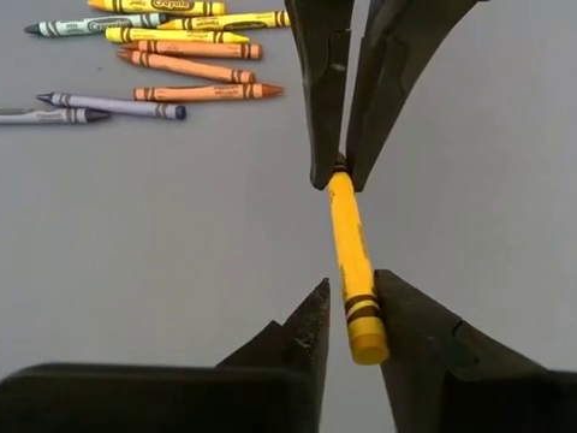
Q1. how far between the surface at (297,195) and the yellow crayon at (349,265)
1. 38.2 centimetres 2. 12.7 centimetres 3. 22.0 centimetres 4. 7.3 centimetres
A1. 2

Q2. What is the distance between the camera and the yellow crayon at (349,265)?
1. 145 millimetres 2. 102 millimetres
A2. 2

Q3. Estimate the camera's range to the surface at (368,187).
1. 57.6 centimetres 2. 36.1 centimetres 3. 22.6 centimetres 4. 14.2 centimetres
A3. 3

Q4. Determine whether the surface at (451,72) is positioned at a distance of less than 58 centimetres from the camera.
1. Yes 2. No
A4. 1

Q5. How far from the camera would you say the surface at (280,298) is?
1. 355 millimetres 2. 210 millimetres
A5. 2

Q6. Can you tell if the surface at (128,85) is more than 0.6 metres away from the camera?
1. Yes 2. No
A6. 2

